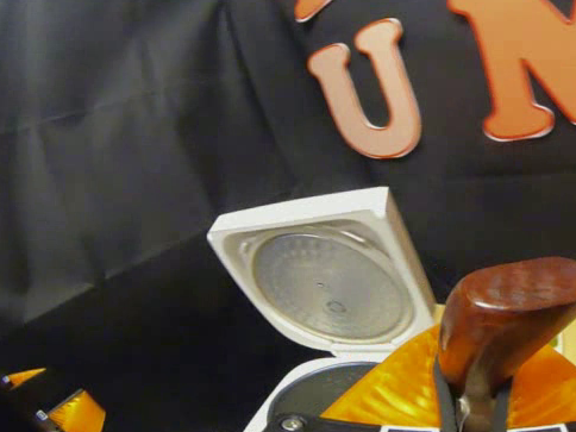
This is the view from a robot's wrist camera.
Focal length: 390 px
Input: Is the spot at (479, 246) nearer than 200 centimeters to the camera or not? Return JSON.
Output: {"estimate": true}
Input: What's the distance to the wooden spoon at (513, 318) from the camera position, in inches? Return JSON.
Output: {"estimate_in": 2.6}
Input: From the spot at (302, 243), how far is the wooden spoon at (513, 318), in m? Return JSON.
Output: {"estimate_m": 0.322}
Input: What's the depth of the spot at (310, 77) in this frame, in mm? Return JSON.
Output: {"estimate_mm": 862}
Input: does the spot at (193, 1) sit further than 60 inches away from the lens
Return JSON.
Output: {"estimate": false}
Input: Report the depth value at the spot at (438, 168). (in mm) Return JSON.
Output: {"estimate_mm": 672}
